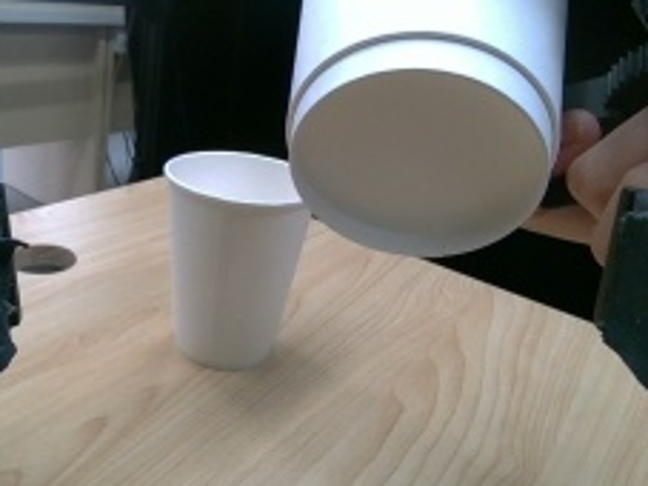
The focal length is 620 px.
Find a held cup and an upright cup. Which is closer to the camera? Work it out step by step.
Held cup: at (423, 72), depth ~ 12.4 cm
Upright cup: at (235, 255), depth ~ 32.6 cm
Comparison: 12.4 < 32.6
Closer to the camera: held cup
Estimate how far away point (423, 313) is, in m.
0.456
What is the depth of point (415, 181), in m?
0.143
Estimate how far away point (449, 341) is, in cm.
42.0
